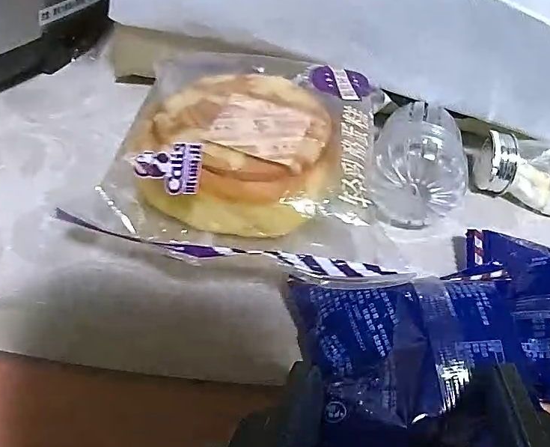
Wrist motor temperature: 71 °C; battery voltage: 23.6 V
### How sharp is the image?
Somewhat soft and slightly blurry

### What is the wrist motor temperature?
71 °C

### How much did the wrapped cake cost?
I can't tell its price from the photo.

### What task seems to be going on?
Picking up a packaged item

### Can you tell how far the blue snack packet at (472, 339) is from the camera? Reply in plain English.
Measured from the camera, the blue snack packet at (472, 339) is 11.7 centimetres away.

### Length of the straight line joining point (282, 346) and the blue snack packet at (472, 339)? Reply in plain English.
The distance separating point (282, 346) and the blue snack packet at (472, 339) is roughly 6.5 centimetres.

